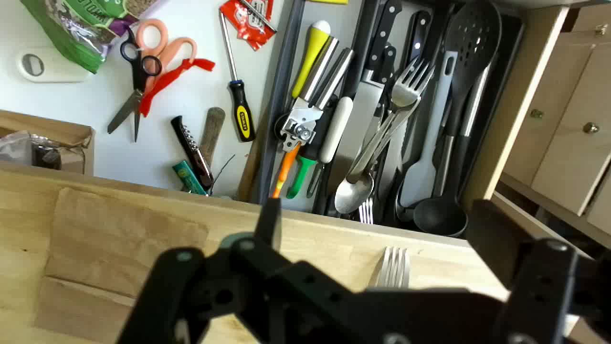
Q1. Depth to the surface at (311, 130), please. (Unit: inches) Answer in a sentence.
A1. From the lens, the surface at (311, 130) is about 21.2 in away.

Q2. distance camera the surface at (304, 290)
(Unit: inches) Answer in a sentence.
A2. From the lens, the surface at (304, 290) is about 3.4 in away.

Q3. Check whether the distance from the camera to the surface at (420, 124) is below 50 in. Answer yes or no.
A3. yes

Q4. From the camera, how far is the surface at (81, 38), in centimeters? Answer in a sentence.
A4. The surface at (81, 38) is at a depth of 46.7 cm.

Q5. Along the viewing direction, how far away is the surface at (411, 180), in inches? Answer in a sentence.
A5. From the viewpoint of this photo, the surface at (411, 180) is 23.1 in away.

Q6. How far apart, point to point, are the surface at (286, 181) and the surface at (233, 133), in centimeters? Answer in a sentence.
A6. As the crow flies, the surface at (286, 181) to the surface at (233, 133) is 11.7 cm.

